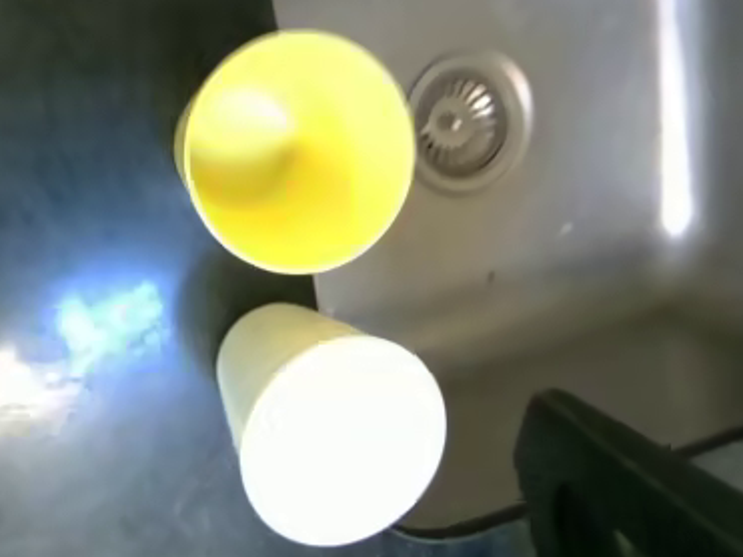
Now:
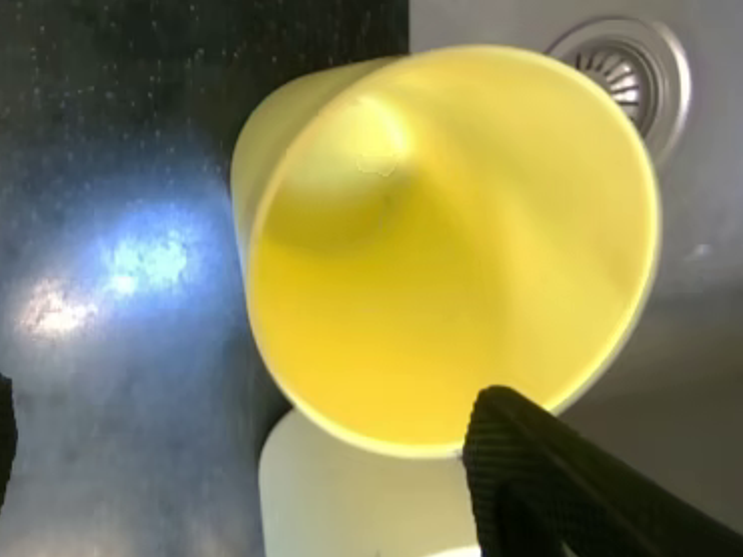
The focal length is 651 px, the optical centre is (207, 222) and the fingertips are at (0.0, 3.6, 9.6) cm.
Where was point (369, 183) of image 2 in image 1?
[267, 151]
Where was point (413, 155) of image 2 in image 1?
[294, 131]
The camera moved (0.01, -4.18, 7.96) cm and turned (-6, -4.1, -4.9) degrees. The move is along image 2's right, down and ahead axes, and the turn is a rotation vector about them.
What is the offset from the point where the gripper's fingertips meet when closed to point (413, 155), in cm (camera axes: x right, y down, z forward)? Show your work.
Match in image 1: (294, 131)
Lens distortion: small
Corrected for the turn = (294, 131) rotated by (6, 4.1, 4.9) degrees = (355, 69)
Disparity in y = 69 - 155 = -86 px
Pixels from centre = 69 - 222 = -153 px
Depth = (focal length · move down - pixels from centre · move ahead) / disparity = (651 · (-4.18) - (-153) · 7.96) / (-86) = (-2721.18 - (-1217.88)) / (-86) = -1503.3 / (-86) = 17.5 cm
Right of the camera = (x - centre x) · depth / focal length = (413 - 207) · 17.5 / 651 = 5.5 cm
Down from the camera = (y - centre y) · depth / focal length = (155 - 222) · 17.5 / 651 = -1.8 cm
From the fingertips = (right, down, depth) - fingertips = (5.5, -1.8, 17.5) - (0.0, 3.6, 9.6) = (5.5, -5.4, 7.9) cm
Between the fingers? no
